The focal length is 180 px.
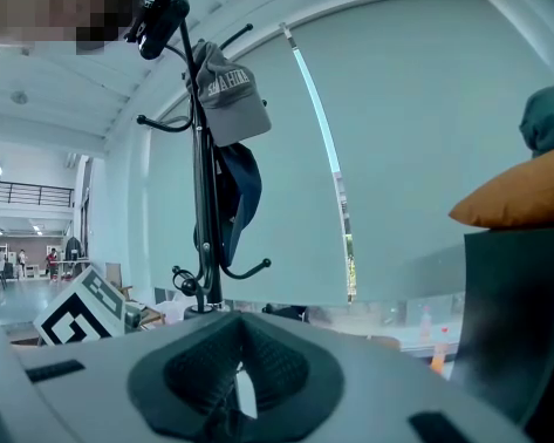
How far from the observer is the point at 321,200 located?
0.830 m

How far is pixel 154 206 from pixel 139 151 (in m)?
0.707

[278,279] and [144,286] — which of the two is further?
[144,286]

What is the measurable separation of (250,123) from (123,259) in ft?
6.110

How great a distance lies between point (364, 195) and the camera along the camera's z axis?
29.82 inches

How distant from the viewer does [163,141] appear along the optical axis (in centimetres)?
145.7

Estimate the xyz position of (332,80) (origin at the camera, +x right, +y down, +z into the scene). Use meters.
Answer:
(0.330, -0.777, 0.841)

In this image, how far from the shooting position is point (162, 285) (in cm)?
130.2

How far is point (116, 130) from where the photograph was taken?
65.11 inches

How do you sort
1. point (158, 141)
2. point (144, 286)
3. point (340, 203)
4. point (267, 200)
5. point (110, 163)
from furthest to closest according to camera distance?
point (110, 163) > point (158, 141) > point (144, 286) > point (267, 200) > point (340, 203)

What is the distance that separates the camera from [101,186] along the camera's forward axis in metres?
1.796

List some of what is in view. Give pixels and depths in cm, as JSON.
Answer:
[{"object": "coat rack", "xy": [203, 175], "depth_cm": 31.6}]

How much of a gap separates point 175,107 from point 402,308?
8.019 ft

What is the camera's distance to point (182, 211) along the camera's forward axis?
4.036 ft

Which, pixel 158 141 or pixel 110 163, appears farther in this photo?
pixel 110 163

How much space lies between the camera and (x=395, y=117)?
717 millimetres

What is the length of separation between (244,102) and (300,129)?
0.690 metres

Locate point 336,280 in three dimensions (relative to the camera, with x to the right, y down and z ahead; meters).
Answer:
(0.276, 0.265, 0.776)
